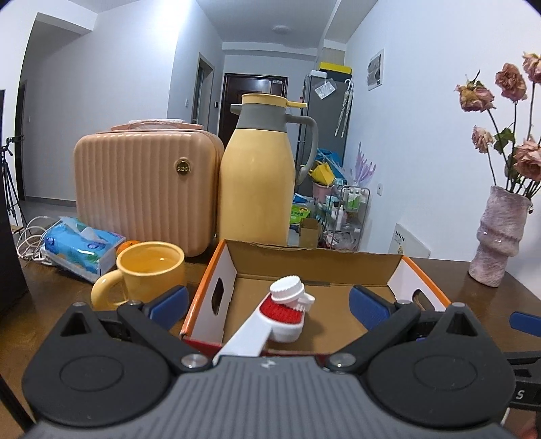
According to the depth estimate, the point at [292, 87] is 4086 millimeters from the camera.
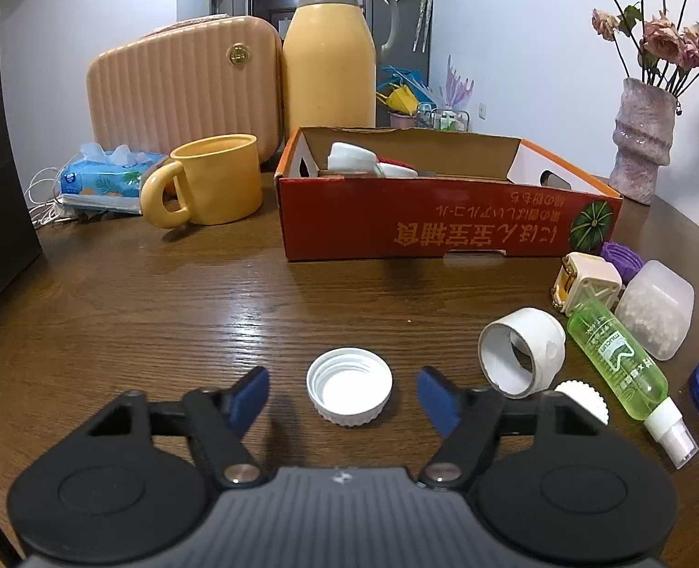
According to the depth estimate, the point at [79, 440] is 56 millimeters from the camera.
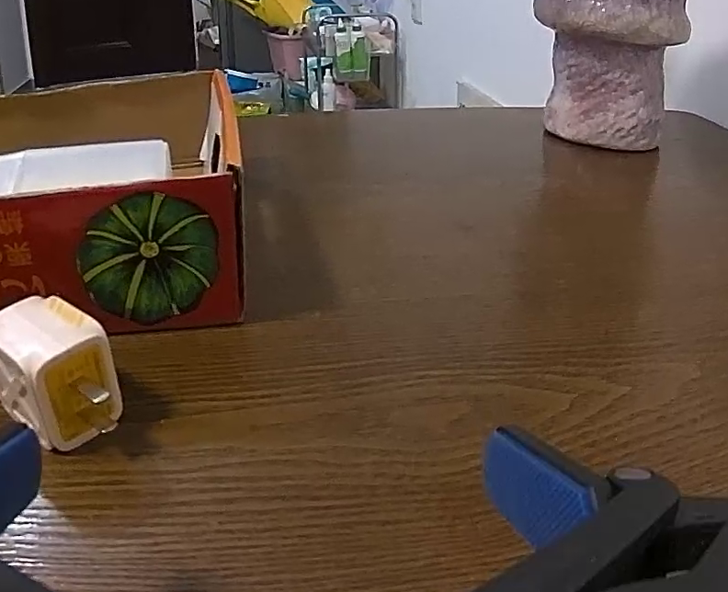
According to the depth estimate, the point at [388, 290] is 328 millimeters from the camera.
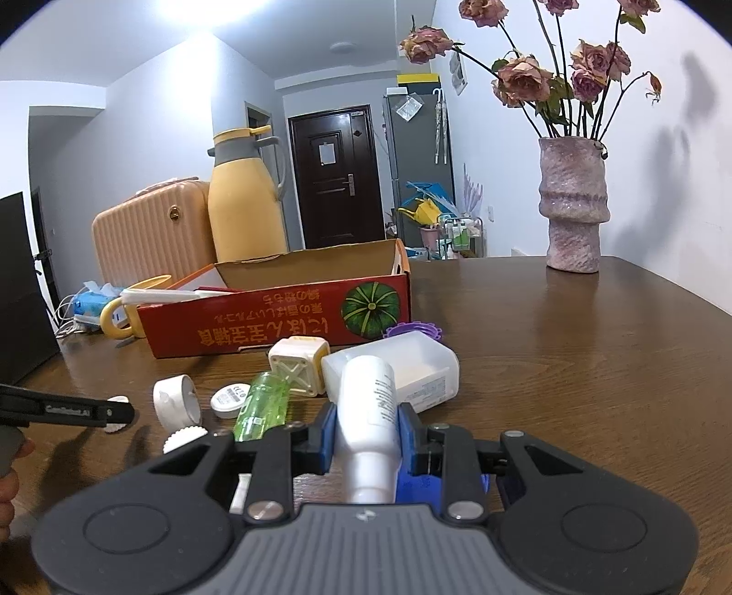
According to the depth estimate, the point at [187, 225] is 552 millimeters from the camera.
